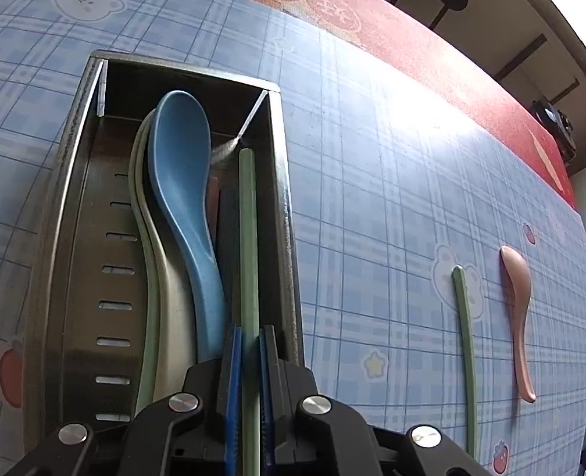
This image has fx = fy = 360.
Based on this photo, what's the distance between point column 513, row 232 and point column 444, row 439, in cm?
about 33.6cm
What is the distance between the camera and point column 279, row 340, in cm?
about 12.7cm
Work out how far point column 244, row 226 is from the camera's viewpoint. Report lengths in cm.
about 14.7cm
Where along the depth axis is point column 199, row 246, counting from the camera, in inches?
about 5.4in
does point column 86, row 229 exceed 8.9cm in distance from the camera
yes
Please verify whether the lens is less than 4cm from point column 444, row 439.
no
